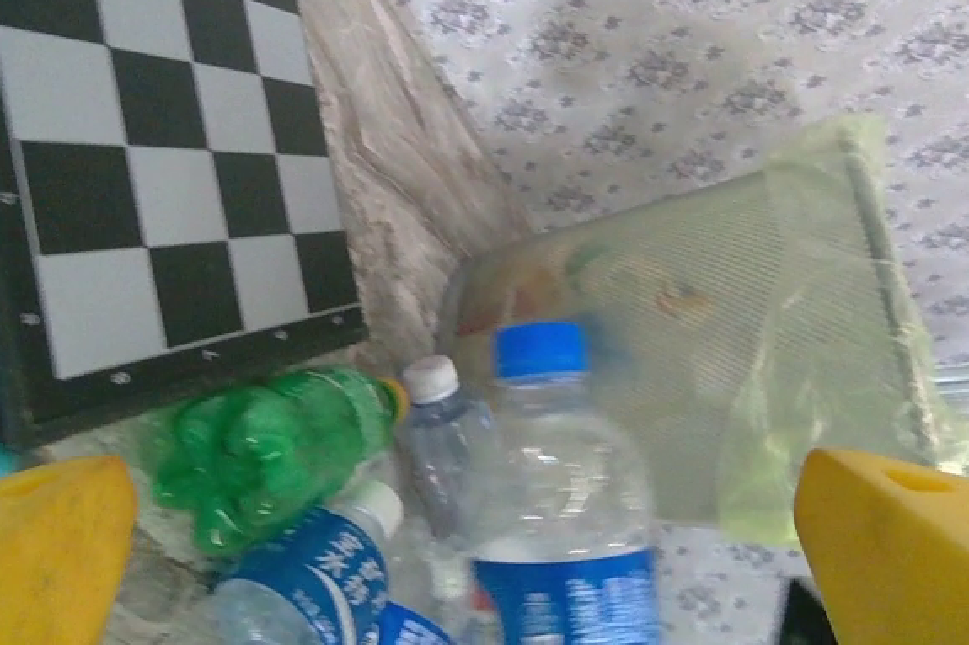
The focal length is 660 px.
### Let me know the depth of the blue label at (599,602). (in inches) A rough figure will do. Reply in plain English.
The blue label at (599,602) sits 7in from the camera.

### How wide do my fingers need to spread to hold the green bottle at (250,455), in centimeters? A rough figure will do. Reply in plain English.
The span of the green bottle at (250,455) from edge to edge is 5cm.

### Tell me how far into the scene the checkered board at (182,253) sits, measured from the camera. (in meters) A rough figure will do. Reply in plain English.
The checkered board at (182,253) appears at a camera distance of 0.26m.

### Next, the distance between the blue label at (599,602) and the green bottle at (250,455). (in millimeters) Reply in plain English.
The real-world distance between the blue label at (599,602) and the green bottle at (250,455) is approximately 131mm.

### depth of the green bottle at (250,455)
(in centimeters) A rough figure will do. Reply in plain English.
The camera sees the green bottle at (250,455) at a depth of 24cm.

